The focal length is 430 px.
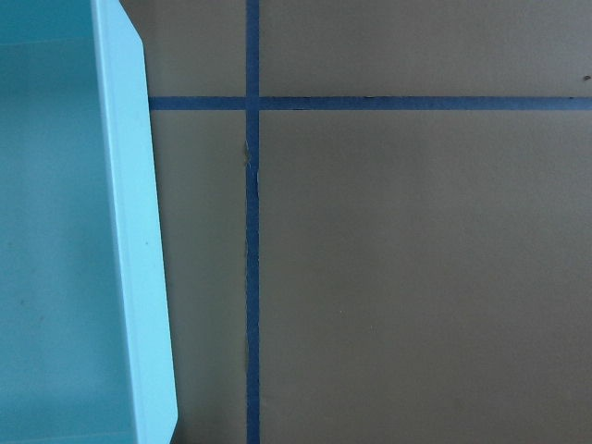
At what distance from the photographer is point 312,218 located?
333mm

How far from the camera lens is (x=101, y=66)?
0.22m

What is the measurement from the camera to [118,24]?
259mm

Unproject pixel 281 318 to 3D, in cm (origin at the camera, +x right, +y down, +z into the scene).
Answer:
(-1.2, 7.7, 33.4)

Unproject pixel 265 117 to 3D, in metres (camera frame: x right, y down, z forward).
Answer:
(-0.024, -0.080, 0.331)

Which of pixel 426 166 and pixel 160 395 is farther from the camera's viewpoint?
pixel 426 166

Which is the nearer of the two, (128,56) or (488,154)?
(128,56)

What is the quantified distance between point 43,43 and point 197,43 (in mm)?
117

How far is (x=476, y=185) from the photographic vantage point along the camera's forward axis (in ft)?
1.10

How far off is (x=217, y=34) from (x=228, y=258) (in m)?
0.17

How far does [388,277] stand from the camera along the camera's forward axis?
33.5cm

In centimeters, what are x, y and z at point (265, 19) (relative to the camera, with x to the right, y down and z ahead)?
(-2.4, -15.5, 33.0)

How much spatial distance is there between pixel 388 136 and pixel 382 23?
0.09 metres

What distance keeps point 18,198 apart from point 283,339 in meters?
0.23

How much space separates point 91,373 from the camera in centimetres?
32.9

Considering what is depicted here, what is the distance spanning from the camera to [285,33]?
1.083ft

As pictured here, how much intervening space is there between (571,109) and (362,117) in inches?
6.49

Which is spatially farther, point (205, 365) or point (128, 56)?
point (205, 365)

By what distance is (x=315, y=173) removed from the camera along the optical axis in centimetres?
33.2

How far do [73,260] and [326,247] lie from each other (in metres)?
0.19

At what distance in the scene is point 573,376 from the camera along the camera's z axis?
1.112ft
